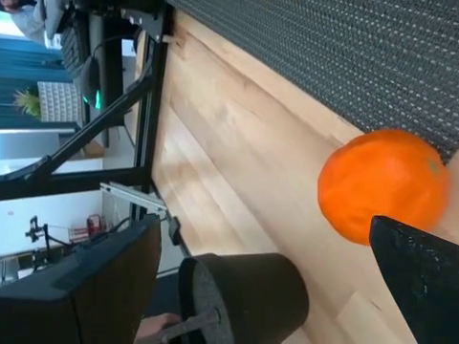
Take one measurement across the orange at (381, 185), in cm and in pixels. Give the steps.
Physical size ≈ 7.4 cm
Endpoints: (318, 200), (447, 170)
Size in the image = √((447 - 318)² + (200 - 170)²) = 132 px
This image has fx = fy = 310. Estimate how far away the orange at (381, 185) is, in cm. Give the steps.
Depth = focal length × physical size / size in the image = 310 × 7.4 / 132 = 17.4 cm
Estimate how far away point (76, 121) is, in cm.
108.3
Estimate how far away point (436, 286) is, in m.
0.076
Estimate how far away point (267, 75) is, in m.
0.330
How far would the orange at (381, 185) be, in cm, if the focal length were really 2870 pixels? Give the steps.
Depth = focal length × physical size / size in the image = 2870 × 7.4 / 132 = 160.9 cm
